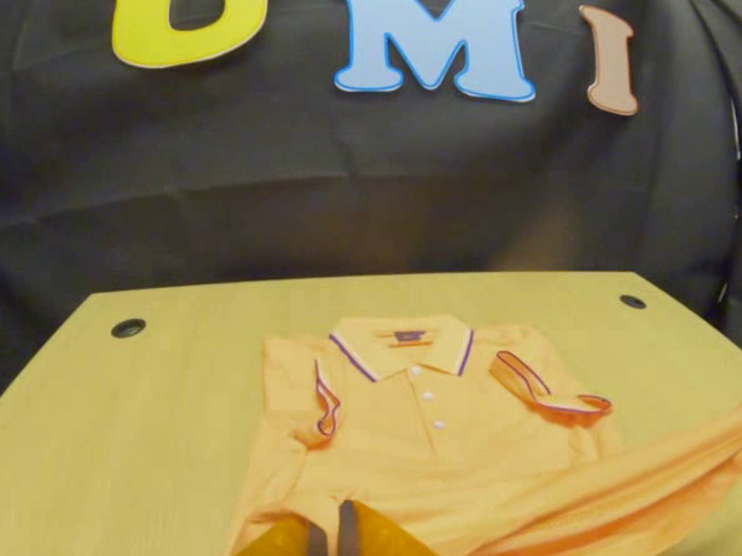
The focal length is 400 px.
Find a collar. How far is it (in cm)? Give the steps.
Location: (364, 336)
Opposite edges: (342, 350), (472, 345)
Size in the image = √((472 - 342)² + (350 - 345)²) = 130 px
Actual size ≈ 15.7 cm
Depth = focal length · actual size / size in the image = 400 · 15.7 / 130 = 48.3 cm
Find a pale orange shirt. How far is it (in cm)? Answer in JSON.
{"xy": [436, 421], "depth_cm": 35.8}
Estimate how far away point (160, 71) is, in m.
0.51
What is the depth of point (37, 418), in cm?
36.4
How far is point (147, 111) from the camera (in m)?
0.55
